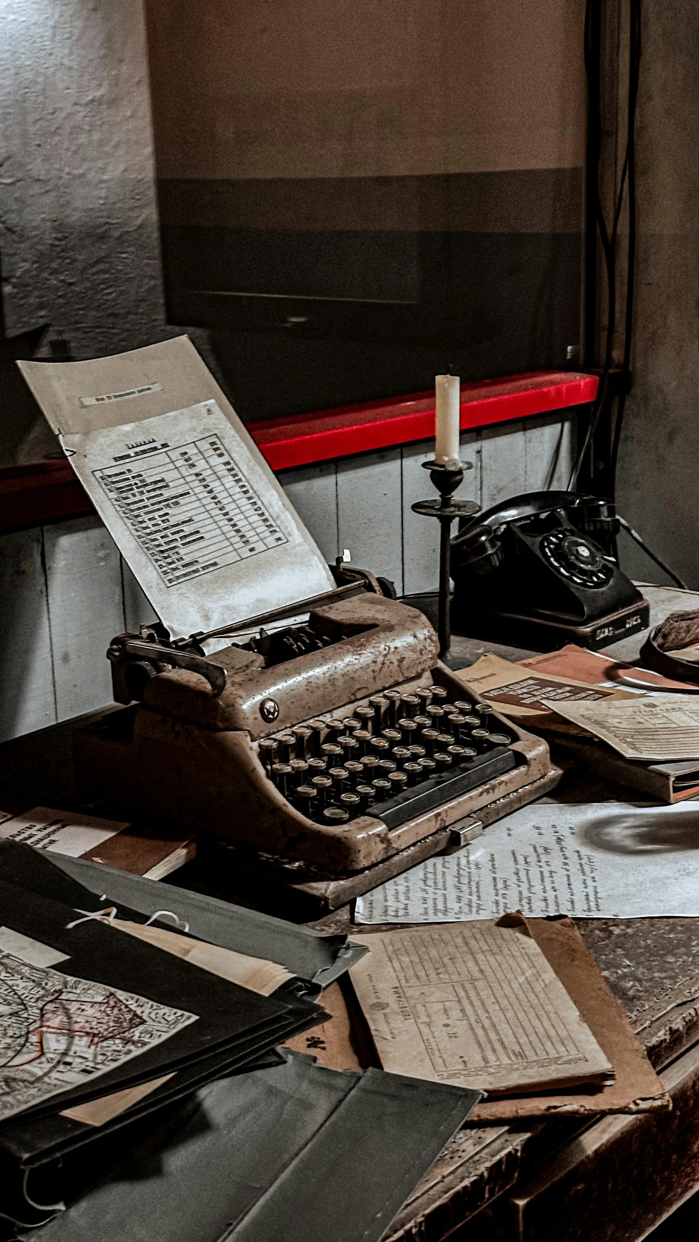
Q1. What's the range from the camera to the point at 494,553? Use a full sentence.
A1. Measured from the camera, the point at 494,553 is 190cm away.

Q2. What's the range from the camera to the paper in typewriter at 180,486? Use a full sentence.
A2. Measured from the camera, the paper in typewriter at 180,486 is 160cm away.

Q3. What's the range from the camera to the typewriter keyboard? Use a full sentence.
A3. Measured from the camera, the typewriter keyboard is 149cm away.

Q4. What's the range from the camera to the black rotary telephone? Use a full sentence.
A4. Measured from the camera, the black rotary telephone is 189cm away.

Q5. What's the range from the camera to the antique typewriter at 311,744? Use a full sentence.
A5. Measured from the camera, the antique typewriter at 311,744 is 147cm away.

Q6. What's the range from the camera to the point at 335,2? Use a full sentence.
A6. Measured from the camera, the point at 335,2 is 194cm away.

